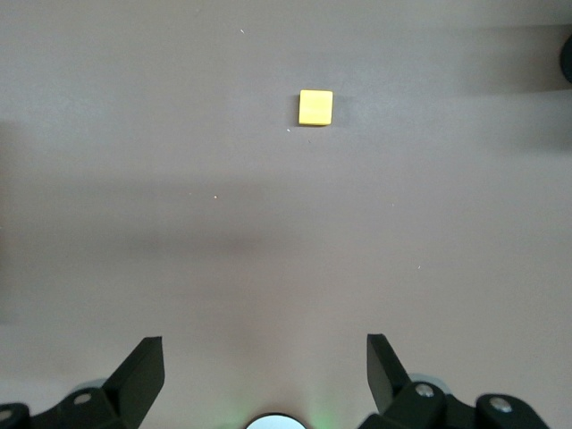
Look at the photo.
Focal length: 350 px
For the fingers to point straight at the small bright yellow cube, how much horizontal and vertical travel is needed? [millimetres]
right by 58 millimetres and up by 188 millimetres
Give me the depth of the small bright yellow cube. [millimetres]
529 millimetres
